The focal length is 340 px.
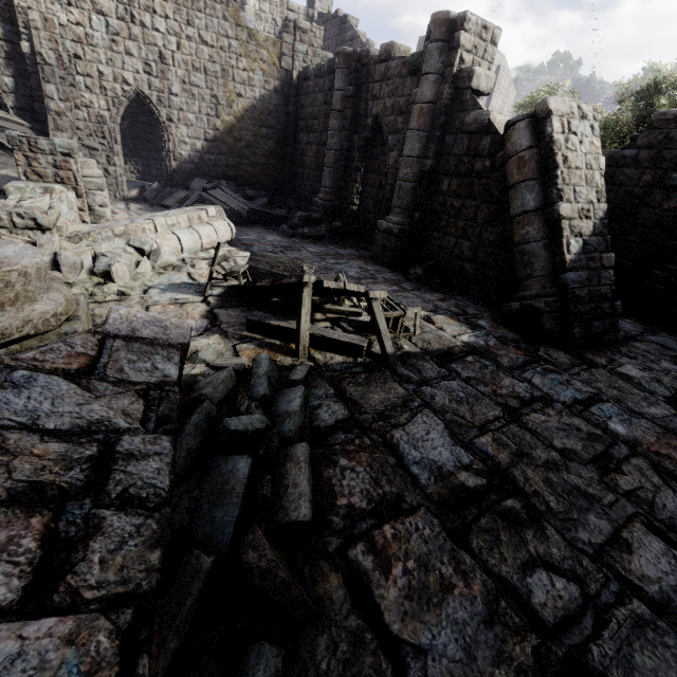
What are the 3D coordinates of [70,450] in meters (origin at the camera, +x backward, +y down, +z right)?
(-1.37, 0.45, -1.09)

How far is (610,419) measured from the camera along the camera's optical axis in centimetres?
448

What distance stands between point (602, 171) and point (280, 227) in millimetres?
9460

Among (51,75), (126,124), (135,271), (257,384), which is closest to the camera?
(257,384)

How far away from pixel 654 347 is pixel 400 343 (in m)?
5.83

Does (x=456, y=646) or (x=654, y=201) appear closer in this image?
(x=456, y=646)

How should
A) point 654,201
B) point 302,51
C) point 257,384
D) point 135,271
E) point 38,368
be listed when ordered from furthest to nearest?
1. point 302,51
2. point 654,201
3. point 135,271
4. point 257,384
5. point 38,368

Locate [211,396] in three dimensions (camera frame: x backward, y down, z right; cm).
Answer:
(-290, 49, -109)

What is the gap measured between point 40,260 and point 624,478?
18.1 feet

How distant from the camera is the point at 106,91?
12.7 meters

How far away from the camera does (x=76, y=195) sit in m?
9.30

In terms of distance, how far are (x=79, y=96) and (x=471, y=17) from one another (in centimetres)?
1344

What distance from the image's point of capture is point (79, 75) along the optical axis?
12.2 m

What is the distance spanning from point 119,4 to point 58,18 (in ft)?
6.74

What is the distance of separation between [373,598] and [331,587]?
0.94 feet

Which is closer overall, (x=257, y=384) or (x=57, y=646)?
(x=57, y=646)

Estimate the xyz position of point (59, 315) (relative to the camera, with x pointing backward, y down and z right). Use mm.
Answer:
(-2252, -151, -1854)

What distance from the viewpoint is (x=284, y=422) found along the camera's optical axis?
324 centimetres

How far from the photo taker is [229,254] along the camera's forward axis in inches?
246

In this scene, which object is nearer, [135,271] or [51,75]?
[135,271]

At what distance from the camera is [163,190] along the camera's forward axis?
14367 mm

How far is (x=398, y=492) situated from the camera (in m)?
3.00

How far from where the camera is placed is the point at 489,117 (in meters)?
7.75
